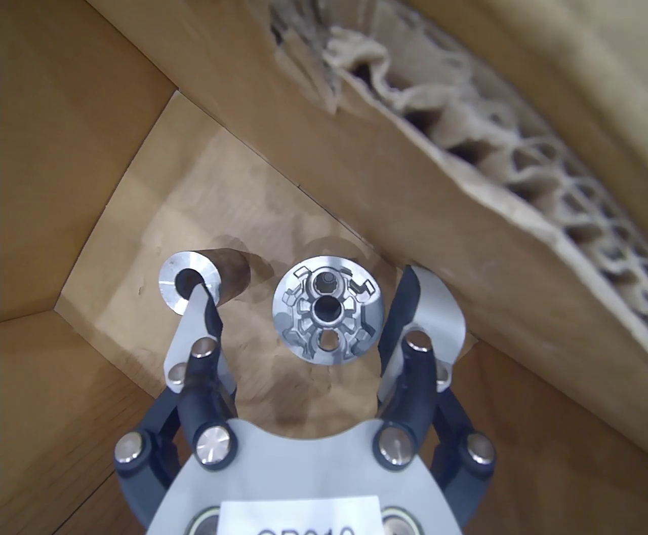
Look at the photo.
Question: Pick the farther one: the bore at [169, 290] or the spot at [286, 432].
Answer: The spot at [286, 432].

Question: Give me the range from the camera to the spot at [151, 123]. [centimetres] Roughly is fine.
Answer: 17 centimetres.

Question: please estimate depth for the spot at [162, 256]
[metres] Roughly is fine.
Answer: 0.19 metres.

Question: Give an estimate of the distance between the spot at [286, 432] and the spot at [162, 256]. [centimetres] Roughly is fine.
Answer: 17 centimetres.

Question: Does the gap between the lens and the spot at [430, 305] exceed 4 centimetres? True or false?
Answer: True.

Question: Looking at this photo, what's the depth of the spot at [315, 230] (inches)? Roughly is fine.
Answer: 7 inches.

